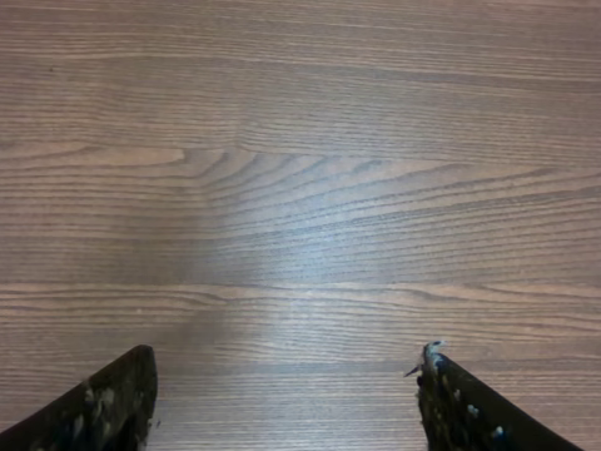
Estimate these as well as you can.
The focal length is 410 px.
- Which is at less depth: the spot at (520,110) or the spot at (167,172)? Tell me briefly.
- Closer: the spot at (167,172)
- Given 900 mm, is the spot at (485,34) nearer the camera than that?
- Yes.
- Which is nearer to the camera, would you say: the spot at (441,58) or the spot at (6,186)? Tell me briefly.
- The spot at (6,186) is nearer the lens.
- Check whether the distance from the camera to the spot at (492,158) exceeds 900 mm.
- No.
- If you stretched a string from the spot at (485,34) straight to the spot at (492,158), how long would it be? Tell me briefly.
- 133 mm or so.
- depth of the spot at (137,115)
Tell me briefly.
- Close to 368 mm.
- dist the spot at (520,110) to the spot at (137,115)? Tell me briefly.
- My estimate is 383 mm.
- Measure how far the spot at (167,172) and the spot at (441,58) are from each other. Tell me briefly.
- It's about 297 mm.
